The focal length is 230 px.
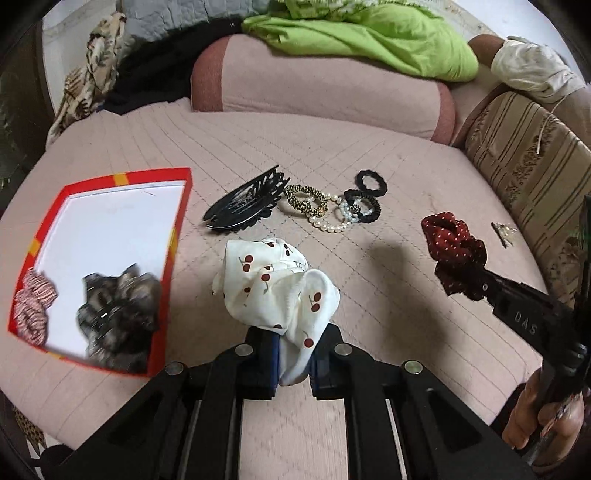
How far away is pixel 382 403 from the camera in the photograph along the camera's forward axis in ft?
0.164

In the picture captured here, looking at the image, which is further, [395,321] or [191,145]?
[191,145]

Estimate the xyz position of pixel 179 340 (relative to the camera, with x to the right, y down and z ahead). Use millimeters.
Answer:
(-105, 86, 177)

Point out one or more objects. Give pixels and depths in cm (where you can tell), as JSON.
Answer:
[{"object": "striped pink scrunchie", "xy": [35, 303]}, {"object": "red-rimmed box", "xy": [177, 229], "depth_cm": 23.2}, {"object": "white cherry-print scrunchie", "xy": [281, 284], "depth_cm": 9.0}, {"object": "green cloth", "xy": [369, 41]}, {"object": "pearl bracelet", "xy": [332, 223]}, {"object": "pink bolster", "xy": [314, 92], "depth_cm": 47.3}]

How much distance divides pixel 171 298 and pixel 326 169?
297 millimetres

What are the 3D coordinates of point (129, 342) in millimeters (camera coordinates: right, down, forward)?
(-124, 73, 127)

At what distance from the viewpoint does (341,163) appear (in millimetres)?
373

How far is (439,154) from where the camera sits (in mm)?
490

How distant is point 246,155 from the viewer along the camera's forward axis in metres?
0.352

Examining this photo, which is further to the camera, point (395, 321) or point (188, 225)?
point (188, 225)

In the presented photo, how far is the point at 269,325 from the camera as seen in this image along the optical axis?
85mm

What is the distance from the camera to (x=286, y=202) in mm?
300

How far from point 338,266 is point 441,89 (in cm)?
70.2

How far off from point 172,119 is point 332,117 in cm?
40.7

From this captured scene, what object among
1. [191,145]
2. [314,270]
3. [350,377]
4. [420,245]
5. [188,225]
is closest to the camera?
[350,377]

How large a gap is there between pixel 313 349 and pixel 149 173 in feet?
1.048

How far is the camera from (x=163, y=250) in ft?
0.737

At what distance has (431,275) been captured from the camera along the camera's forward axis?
26.0cm
